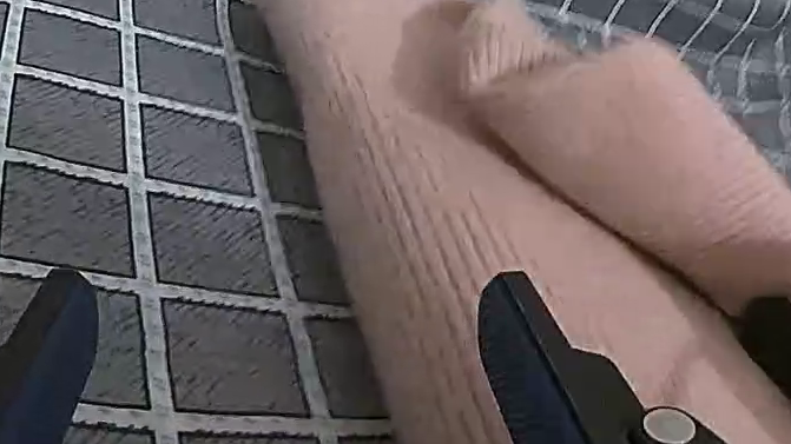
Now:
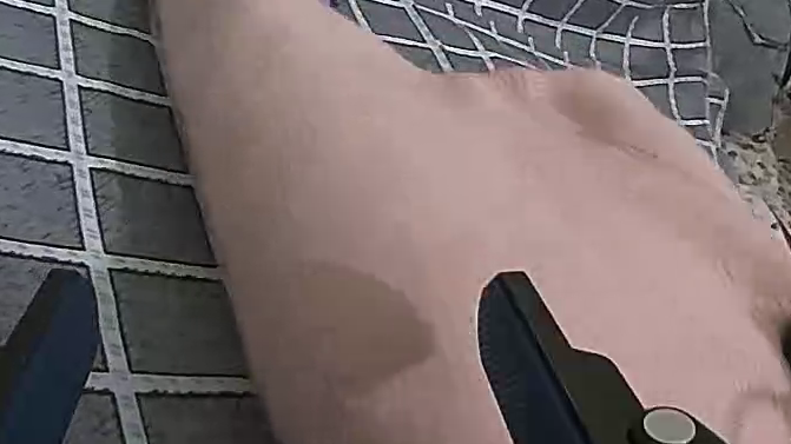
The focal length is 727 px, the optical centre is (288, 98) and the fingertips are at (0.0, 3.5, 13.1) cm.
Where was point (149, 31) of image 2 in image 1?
[290, 66]
